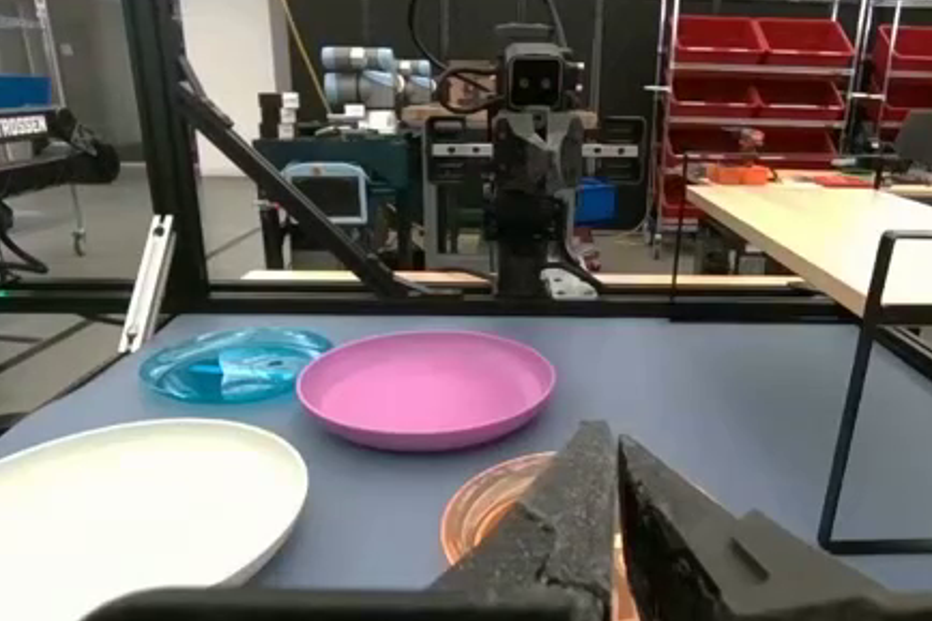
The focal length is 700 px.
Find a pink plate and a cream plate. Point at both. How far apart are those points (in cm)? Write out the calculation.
Pink plate: at (434, 390), depth ≈ 54.9 cm
Cream plate: at (138, 506), depth ≈ 38.9 cm
Gap in the image plane ≈ 15.3 cm
Depth gap = 54.9 - 38.9 = 16.0 cm
Total distance = sqrt(gap in the image plane^2 + depth gap^2) = sqrt(15.3^2 + 16.0^2) = 22.1 cm
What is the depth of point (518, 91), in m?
0.59
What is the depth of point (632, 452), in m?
0.09
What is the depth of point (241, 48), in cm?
410.9
